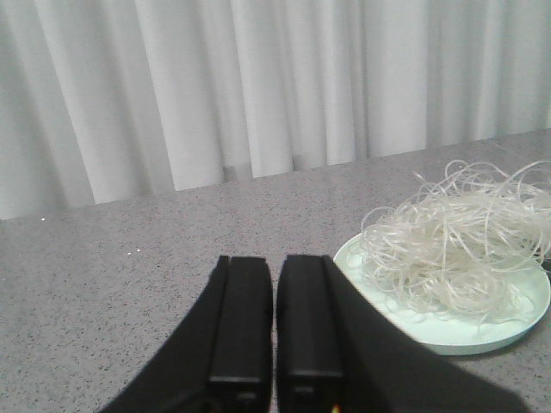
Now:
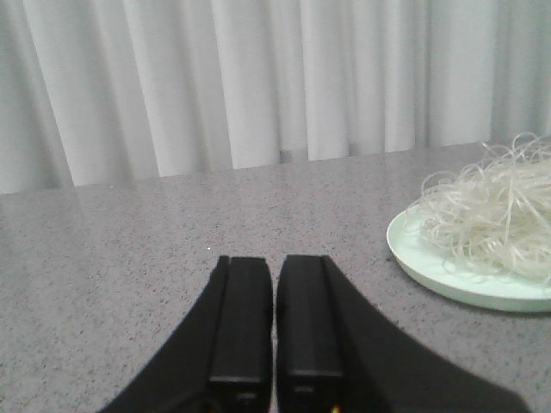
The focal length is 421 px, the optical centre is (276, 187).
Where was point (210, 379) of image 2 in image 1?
on the gripper
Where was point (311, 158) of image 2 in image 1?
[255, 175]
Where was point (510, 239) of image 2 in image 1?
[446, 277]
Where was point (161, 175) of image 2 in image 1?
[97, 202]
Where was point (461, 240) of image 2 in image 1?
[401, 279]
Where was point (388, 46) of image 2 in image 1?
[325, 61]
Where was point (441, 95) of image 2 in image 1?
[378, 106]
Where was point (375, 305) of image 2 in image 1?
hidden
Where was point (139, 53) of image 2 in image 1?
[61, 77]
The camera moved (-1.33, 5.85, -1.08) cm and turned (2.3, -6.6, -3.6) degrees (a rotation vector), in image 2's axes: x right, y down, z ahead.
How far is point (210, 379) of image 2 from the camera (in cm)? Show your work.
Same point in image 1: it moves with the camera, so can't triangulate
Depth ≈ 6.9 cm
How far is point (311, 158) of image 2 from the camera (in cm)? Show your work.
Same point in image 1: (255, 175)
Lens distortion: small
With the camera's turn undone = (255, 175) rotated by (-2.3, 6.6, 3.6) degrees = (304, 192)
Disparity in y = 192 - 158 = 34 px
Pixels from centre = 192 - 187 = 5 px
Depth = (focal length · move down - pixels from centre · move ahead) / disparity = (421 · 5.85 - 5 · (-1.08)) / 34 = (2462.85 - (-5.4)) / 34 = 2468.25 / 34 = 72.6 cm
